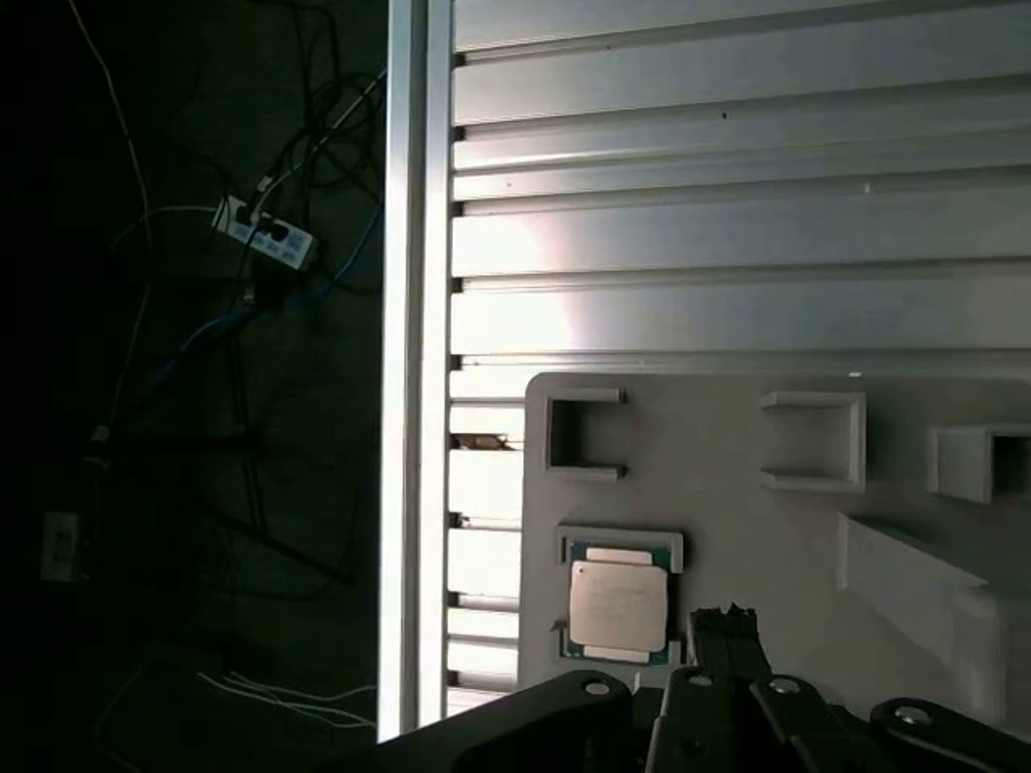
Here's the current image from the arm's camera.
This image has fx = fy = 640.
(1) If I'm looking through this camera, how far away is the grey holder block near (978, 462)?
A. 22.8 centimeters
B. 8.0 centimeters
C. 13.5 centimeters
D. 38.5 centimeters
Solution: A
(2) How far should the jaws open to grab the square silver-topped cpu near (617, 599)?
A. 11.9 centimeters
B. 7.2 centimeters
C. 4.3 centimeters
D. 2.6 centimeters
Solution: C
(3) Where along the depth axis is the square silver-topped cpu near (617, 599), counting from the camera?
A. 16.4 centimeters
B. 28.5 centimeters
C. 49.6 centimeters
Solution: B
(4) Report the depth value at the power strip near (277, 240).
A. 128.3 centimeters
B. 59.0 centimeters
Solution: A
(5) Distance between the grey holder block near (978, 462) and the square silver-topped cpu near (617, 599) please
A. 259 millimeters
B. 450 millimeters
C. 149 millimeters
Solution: C
